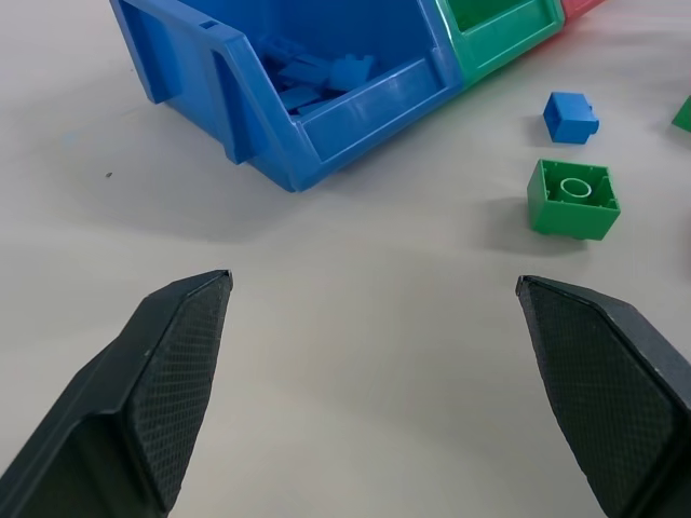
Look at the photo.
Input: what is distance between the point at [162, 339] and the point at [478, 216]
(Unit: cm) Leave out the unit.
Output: 17.6
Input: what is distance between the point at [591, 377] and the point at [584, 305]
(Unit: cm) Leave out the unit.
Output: 1.2
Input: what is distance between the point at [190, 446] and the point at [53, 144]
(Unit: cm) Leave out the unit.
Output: 26.3
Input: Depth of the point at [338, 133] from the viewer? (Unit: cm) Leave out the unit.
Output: 19.5
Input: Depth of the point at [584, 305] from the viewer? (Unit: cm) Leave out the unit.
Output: 7.6
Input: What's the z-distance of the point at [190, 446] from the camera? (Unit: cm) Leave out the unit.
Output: 7.6
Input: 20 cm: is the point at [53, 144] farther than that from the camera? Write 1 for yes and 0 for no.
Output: 1
